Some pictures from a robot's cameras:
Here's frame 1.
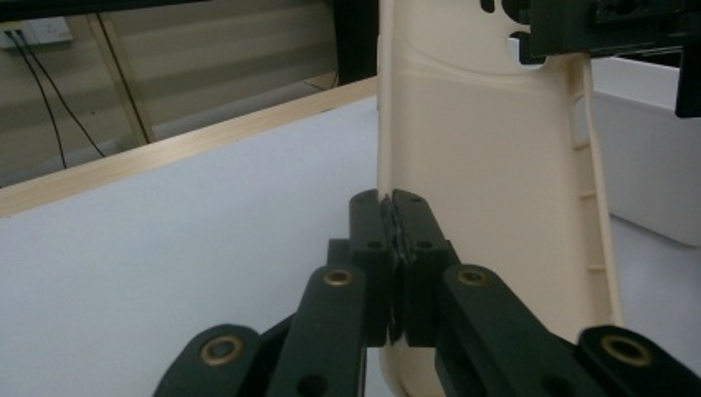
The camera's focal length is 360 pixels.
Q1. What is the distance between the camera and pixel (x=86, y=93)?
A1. ~118.4 centimeters

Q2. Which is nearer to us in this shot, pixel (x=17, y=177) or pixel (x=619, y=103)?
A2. Pixel (x=619, y=103)

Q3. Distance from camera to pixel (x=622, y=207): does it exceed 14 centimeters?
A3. Yes

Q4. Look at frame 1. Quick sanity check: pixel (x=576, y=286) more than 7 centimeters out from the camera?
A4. Yes

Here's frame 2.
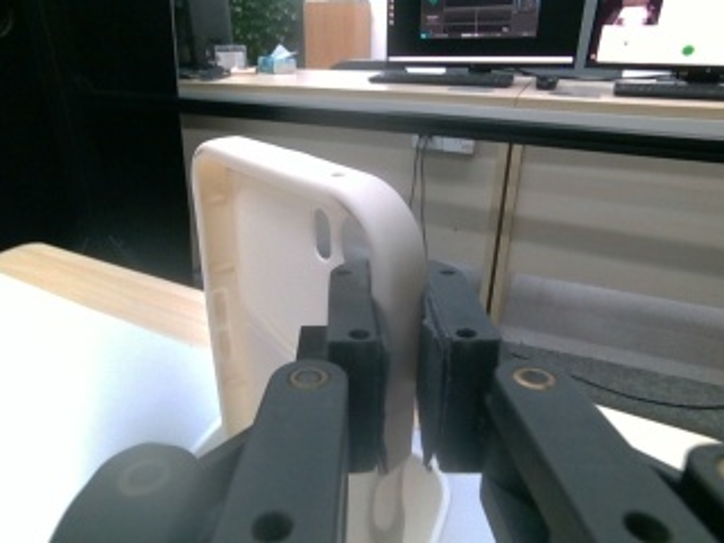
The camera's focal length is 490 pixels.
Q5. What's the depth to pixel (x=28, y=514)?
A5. ~26.3 centimeters

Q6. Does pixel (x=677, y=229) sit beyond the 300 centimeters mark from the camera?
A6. No

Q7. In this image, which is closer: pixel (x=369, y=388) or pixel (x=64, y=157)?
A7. Pixel (x=369, y=388)

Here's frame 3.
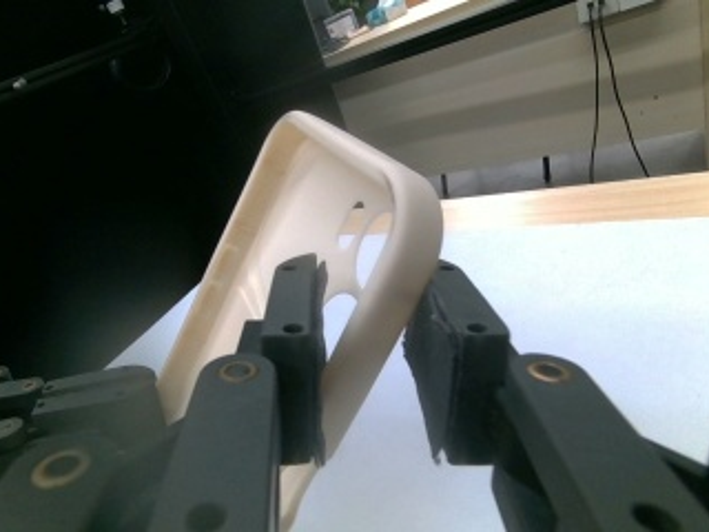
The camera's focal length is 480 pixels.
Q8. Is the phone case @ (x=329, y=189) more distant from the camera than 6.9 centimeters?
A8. Yes

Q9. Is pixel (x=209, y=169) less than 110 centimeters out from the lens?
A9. No

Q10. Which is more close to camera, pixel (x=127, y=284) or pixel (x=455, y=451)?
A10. Pixel (x=455, y=451)

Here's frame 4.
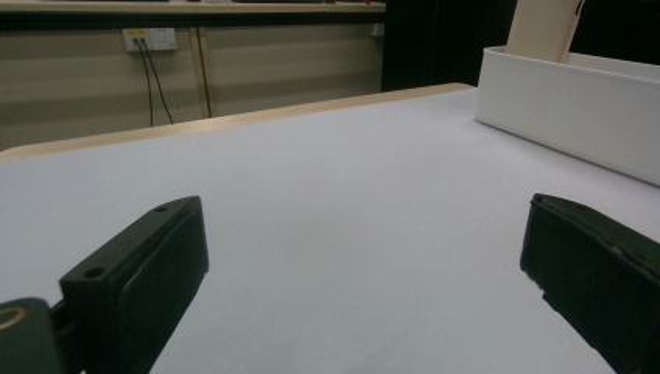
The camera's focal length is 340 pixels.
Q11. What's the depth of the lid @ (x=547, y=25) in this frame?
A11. ~41.6 centimeters

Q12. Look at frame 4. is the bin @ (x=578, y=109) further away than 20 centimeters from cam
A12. Yes

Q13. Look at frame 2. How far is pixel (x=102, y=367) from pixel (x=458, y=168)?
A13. ~115.7 centimeters

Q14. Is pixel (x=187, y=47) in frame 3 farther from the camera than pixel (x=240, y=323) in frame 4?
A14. Yes

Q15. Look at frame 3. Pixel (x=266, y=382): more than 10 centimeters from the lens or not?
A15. No

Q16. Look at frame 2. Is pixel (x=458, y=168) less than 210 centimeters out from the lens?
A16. Yes

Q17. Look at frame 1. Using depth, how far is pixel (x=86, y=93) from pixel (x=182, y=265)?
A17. ~126.8 centimeters

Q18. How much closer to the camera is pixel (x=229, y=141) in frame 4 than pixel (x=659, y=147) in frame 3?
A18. 95.2 centimeters

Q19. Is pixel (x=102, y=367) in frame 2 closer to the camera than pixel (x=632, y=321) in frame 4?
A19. No

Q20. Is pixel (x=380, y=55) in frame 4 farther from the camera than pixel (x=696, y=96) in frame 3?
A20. Yes

